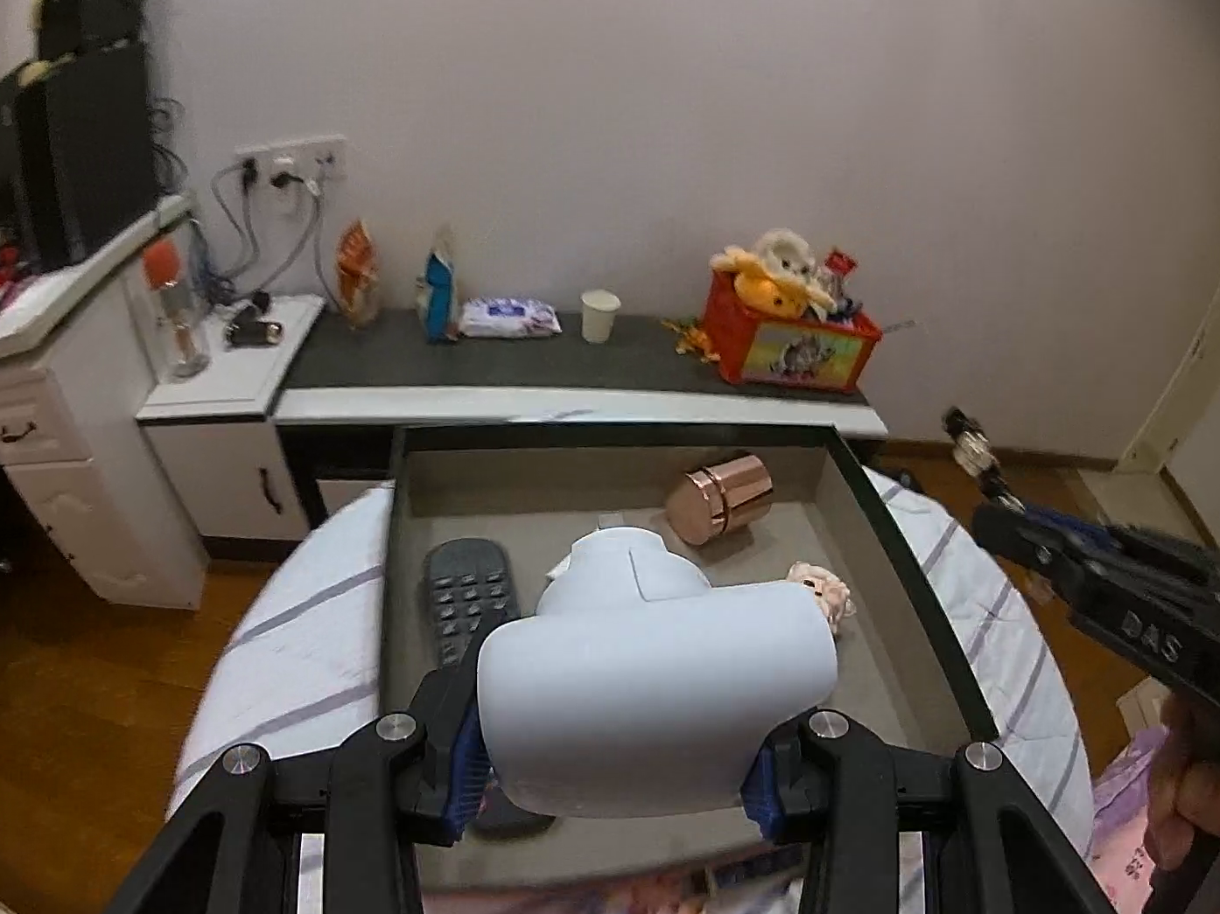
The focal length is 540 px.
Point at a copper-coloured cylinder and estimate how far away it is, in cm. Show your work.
Position in the image: (720, 499)
Edges: (669, 526), (768, 472)
Size in the image = sqrt((768 - 669)^2 + (526 - 472)^2) = 113 px
Real size: about 6.9 cm
Depth = focal length * real size / size in the image = 540 * 6.9 / 113 = 33.0 cm
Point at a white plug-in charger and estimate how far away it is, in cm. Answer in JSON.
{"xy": [659, 701], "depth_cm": 7.6}
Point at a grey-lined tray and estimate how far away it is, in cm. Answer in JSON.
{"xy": [907, 573], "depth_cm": 27.4}
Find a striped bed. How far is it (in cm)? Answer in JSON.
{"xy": [303, 670], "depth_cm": 23.3}
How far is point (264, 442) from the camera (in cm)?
80.3
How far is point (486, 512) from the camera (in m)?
0.320
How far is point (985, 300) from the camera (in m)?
1.225
